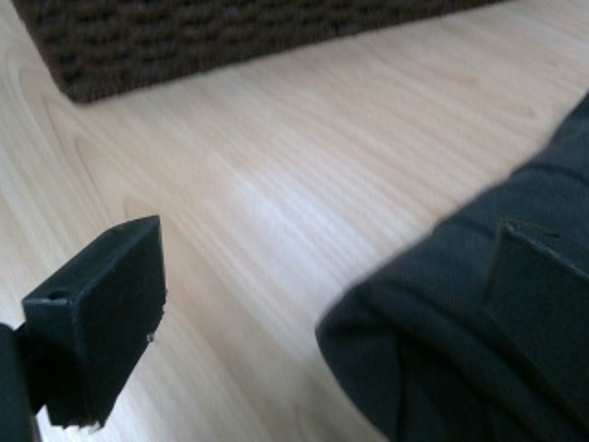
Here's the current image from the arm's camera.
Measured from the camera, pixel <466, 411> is 131 millimetres away.
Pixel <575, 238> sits 154 millimetres from the camera.
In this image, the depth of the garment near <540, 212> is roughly 162 millimetres.
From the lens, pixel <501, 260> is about 87 millimetres away.
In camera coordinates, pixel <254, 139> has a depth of 226 millimetres.
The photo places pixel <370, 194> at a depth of 204 millimetres.
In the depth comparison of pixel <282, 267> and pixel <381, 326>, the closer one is pixel <381, 326>.
